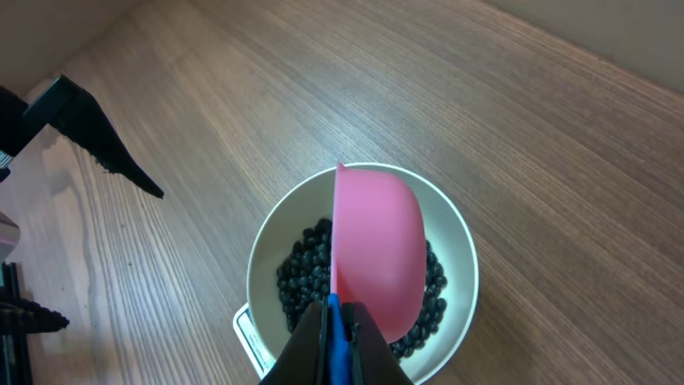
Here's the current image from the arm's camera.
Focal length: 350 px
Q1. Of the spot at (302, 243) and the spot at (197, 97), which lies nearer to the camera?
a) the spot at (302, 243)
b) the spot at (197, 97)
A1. a

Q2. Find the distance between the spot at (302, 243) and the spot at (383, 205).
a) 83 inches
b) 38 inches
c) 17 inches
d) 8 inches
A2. d

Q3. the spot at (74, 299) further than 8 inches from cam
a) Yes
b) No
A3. a

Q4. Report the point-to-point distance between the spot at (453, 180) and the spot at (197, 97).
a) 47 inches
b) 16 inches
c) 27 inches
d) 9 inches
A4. b

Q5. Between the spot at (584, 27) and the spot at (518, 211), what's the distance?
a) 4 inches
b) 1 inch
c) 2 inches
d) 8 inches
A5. d

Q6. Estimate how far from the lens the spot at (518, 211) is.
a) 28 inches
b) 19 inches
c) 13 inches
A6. c

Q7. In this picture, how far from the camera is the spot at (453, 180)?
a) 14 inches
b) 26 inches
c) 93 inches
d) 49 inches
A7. a

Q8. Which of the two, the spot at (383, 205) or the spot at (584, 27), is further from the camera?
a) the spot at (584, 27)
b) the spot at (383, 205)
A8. a

